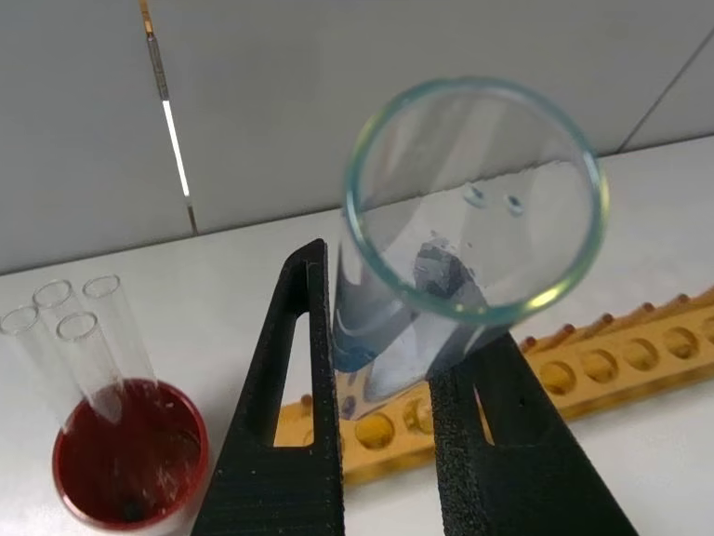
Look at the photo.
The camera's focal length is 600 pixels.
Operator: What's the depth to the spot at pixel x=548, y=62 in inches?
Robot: 16.7
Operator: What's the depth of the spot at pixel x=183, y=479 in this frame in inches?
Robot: 13.9
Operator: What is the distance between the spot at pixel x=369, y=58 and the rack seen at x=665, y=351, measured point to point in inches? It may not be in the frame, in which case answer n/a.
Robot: 10.3
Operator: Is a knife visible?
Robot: No
